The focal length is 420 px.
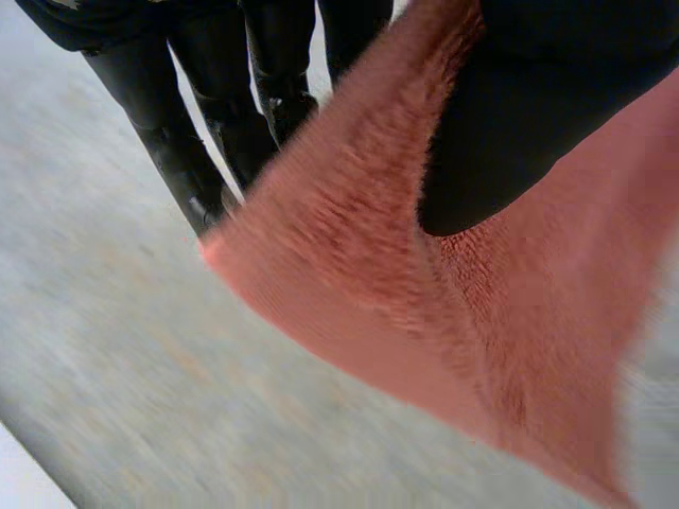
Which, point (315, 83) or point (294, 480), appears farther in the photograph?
point (315, 83)

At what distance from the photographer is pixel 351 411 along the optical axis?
0.530 m

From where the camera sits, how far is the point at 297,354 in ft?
1.817

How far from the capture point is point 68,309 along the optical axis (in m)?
0.596

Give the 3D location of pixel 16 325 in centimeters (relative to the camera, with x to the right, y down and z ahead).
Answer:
(-46.8, 9.7, 59.6)

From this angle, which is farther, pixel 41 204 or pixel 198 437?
pixel 41 204

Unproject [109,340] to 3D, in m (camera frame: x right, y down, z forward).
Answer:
(-0.324, 0.116, 0.580)

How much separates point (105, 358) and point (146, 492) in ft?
0.606

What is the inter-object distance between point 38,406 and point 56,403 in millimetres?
26

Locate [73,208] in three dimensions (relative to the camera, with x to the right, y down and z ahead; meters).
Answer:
(-0.407, -0.076, 0.631)

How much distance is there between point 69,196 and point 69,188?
0.014 metres

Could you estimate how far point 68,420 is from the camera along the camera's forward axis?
0.560 metres

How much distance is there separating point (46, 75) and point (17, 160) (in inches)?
6.03

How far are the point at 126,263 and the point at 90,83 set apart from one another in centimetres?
31.9

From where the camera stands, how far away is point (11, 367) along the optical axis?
0.583 metres

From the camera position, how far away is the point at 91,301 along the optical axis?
59.6cm

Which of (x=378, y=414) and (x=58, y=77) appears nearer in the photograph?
(x=378, y=414)

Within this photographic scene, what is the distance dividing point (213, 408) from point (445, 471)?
0.304 metres

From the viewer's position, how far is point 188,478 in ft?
1.738

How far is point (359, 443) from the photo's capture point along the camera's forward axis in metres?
0.521

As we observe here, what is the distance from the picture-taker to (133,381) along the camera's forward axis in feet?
1.853
